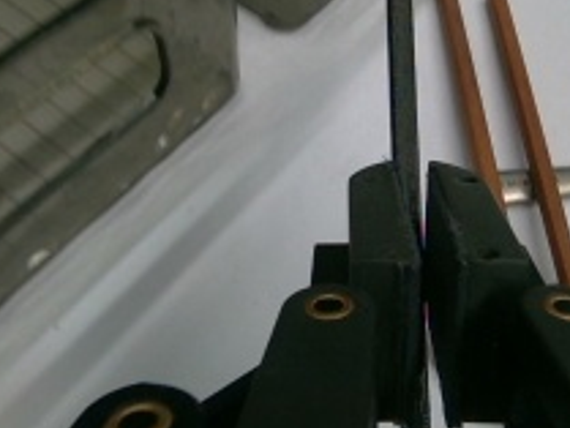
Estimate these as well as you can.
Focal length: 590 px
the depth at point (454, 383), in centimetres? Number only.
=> 8.0
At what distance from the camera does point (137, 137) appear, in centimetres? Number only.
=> 17.8
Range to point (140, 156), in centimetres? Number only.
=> 18.7
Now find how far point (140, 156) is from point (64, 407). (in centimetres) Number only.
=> 7.2
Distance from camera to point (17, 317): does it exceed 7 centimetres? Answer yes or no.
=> yes
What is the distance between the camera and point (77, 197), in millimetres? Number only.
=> 174
